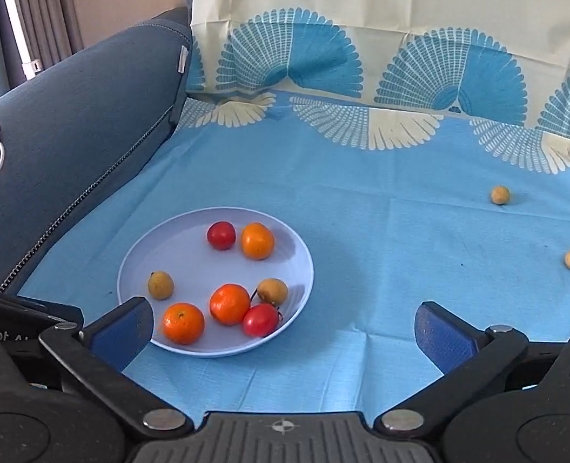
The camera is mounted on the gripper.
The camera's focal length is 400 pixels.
The spot at pixel (x=8, y=303) to the spot at pixel (x=429, y=341), how far?
A. 15 centimeters
B. 7 centimeters
C. 21 centimeters
D. 10 centimeters
A
Which is the more distant of the spot at pixel (x=290, y=359) and the spot at pixel (x=8, y=303)?
A. the spot at pixel (x=290, y=359)
B. the spot at pixel (x=8, y=303)
A
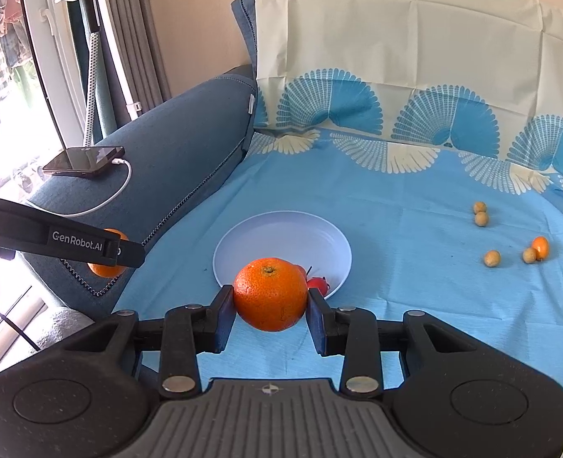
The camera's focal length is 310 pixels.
The spot at pixel (x=8, y=170) to the spot at pixel (x=366, y=364), how far?
A. 172 centimeters
B. 272 centimeters
B
Which is the more distant of the spot at pixel (x=35, y=138) and the spot at pixel (x=34, y=220)?
A. the spot at pixel (x=34, y=220)
B. the spot at pixel (x=35, y=138)
B
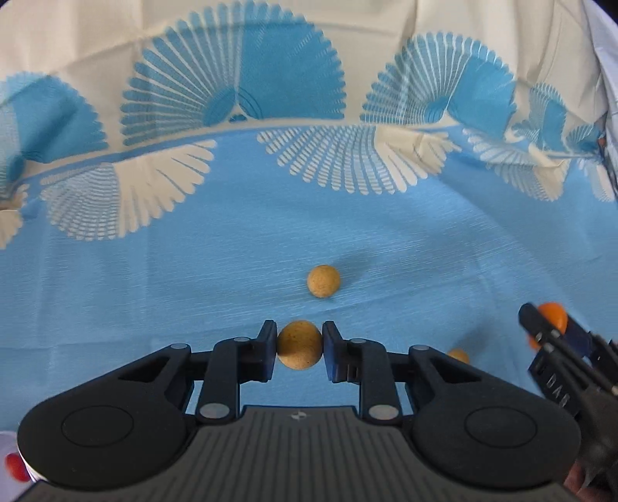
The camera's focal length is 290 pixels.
The spot at pixel (x=298, y=388) to the spot at pixel (x=350, y=259), how far?
A. 12 centimeters
B. 36 centimeters
C. 21 centimeters
A
Which is the more distant of the spot at pixel (x=383, y=250) and the spot at pixel (x=337, y=131)?
A. the spot at pixel (x=337, y=131)
B. the spot at pixel (x=383, y=250)
A
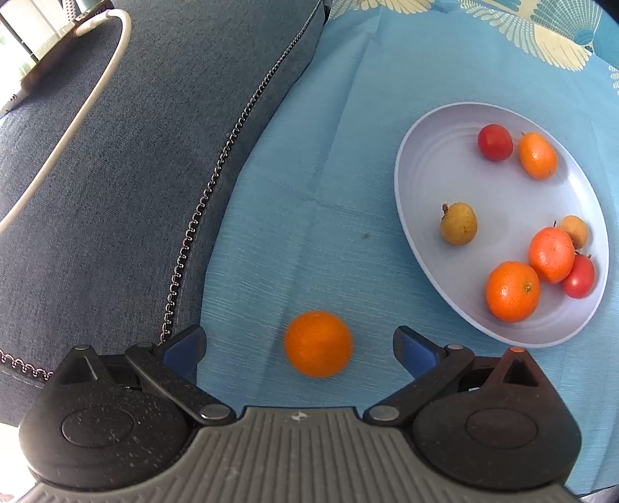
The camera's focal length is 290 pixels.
The spot at pixel (x=252, y=366) to the spot at pixel (x=497, y=76), how far?
A. 37 centimeters
B. 21 centimeters
C. 12 centimeters
D. 66 centimeters
A
Which is the more distant of the spot at pixel (x=434, y=253) and the spot at pixel (x=497, y=76)?
A. the spot at pixel (x=497, y=76)
B. the spot at pixel (x=434, y=253)
A
